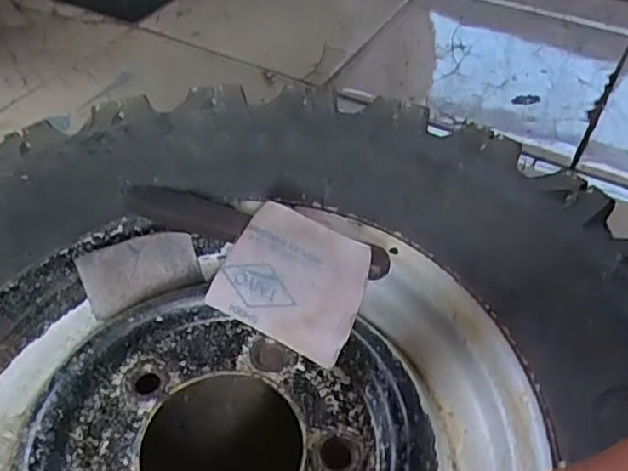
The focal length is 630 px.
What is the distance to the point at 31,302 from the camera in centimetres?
52.3

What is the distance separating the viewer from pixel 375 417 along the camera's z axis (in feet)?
1.502

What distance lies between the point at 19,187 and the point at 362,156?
1.013 feet

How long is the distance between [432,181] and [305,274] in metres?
0.137

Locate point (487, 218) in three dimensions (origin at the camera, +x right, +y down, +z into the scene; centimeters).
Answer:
(14.2, -1.4, 51.7)

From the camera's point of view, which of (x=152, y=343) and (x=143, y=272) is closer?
(x=152, y=343)

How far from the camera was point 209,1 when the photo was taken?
123.6 centimetres

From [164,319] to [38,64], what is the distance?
0.786m

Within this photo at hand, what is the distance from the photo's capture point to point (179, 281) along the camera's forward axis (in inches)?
22.75

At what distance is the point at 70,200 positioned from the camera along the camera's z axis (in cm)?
56.0

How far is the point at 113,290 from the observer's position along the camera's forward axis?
0.556m

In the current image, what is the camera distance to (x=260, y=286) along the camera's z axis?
0.516 metres

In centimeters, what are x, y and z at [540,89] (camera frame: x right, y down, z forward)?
(36.3, -23.4, 101.2)

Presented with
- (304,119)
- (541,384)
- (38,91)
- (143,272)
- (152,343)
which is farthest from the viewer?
(38,91)

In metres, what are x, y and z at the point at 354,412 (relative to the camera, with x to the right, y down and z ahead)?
(0.030, 0.131, 0.466)

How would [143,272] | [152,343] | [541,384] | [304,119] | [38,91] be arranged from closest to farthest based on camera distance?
[541,384] < [152,343] < [143,272] < [304,119] < [38,91]

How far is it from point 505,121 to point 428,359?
2.111 feet

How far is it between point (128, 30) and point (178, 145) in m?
0.703

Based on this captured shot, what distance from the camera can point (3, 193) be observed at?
55.3cm

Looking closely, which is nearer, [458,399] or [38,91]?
[458,399]

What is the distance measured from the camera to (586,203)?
1.782 feet

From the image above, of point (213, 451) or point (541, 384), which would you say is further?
point (213, 451)

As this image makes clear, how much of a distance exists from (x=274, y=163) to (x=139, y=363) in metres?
0.212
